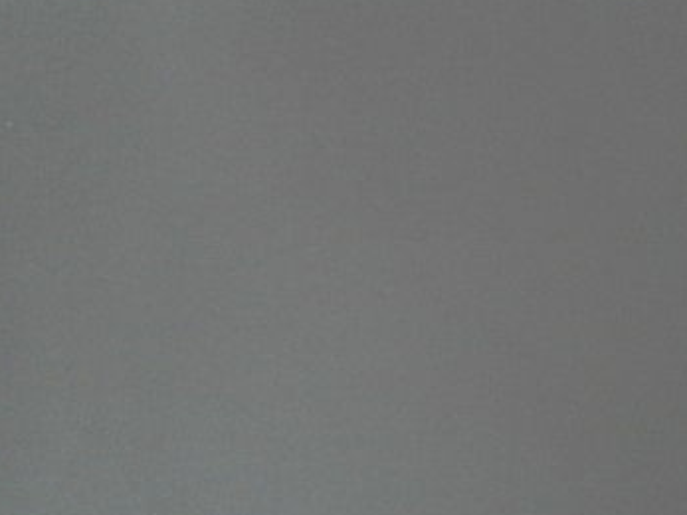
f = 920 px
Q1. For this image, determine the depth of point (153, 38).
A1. 38.0 centimetres.

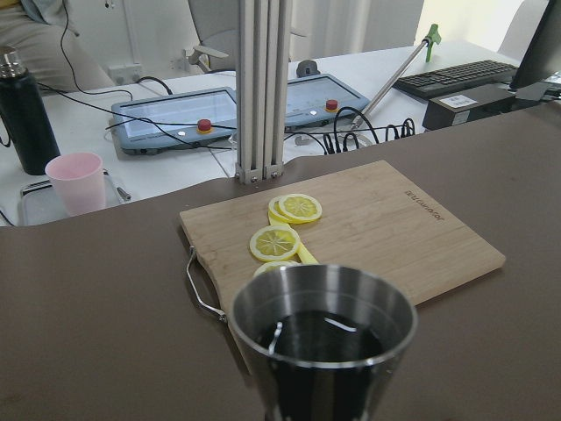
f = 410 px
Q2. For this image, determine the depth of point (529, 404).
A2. 36.1 centimetres.

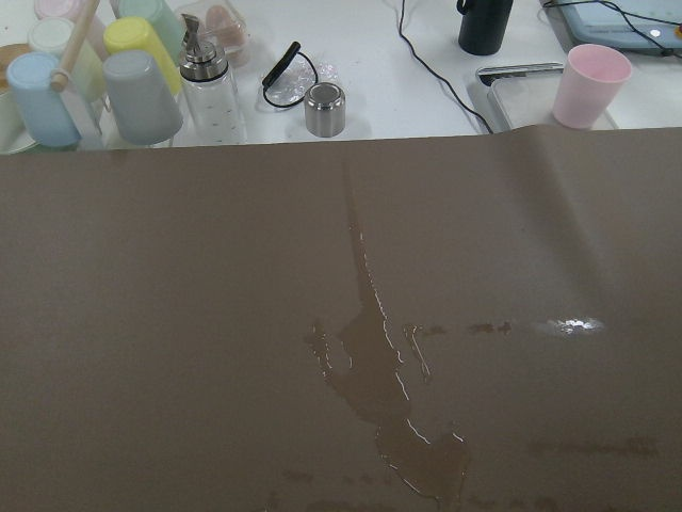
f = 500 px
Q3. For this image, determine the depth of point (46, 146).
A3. 59.5 centimetres.

